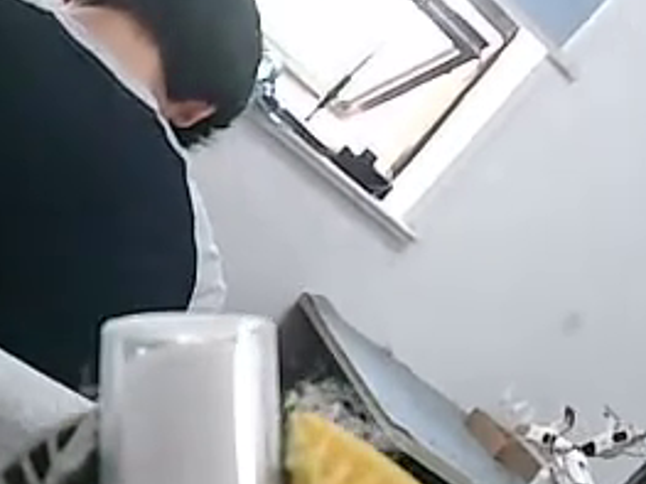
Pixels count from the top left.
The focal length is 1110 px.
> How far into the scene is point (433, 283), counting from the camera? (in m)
approx. 2.810 m
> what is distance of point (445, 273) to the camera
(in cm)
approx. 280.9 cm
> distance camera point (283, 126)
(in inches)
approx. 98.8 in
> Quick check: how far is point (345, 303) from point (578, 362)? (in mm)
approx. 699 mm
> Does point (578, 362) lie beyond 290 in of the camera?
no
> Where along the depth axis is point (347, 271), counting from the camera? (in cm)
approx. 272.5 cm
